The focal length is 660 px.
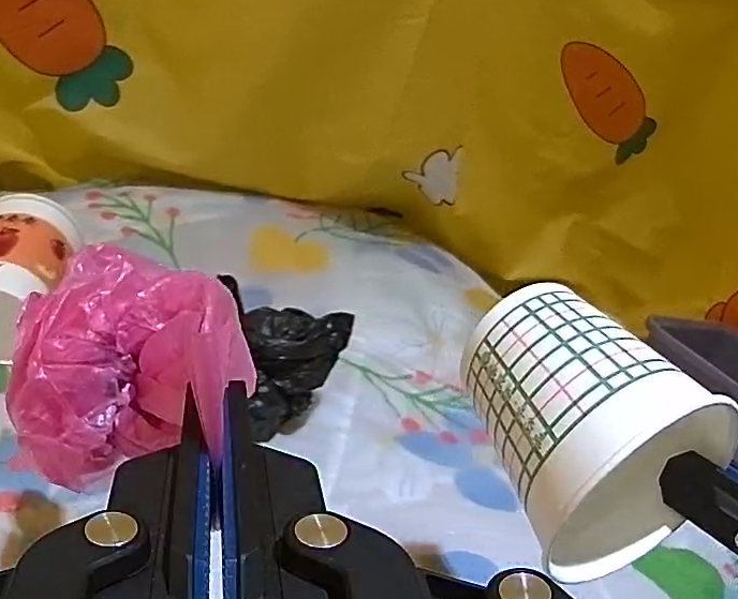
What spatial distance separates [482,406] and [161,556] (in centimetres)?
13.4

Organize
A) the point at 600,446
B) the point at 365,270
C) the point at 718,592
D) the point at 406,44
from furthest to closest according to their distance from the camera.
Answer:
the point at 365,270 > the point at 406,44 > the point at 718,592 > the point at 600,446

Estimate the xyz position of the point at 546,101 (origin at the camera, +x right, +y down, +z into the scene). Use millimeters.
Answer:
(192, -199, 644)

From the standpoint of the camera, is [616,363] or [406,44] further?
[406,44]

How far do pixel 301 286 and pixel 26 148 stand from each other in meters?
0.249

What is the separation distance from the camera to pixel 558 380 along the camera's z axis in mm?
173

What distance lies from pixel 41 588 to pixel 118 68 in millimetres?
490

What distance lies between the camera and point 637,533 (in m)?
0.189

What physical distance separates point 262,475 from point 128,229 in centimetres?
40.3

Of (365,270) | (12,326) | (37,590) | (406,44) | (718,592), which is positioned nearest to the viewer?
(37,590)

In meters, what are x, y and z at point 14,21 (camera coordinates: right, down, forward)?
(-0.261, -0.211, 0.408)

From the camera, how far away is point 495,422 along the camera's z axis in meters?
0.189

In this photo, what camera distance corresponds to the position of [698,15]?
624 mm

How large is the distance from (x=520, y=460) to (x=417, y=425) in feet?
0.730

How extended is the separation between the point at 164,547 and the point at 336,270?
16.77 inches

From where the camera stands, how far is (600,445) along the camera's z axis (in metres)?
0.150

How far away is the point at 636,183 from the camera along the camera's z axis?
73.3 centimetres

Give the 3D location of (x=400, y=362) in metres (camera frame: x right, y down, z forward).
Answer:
(0.022, 0.042, 0.438)

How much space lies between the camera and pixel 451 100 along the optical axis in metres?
0.509

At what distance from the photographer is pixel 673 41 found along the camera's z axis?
0.637m

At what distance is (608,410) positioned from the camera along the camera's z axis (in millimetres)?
156

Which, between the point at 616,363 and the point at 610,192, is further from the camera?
the point at 610,192

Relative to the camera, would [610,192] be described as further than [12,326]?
Yes
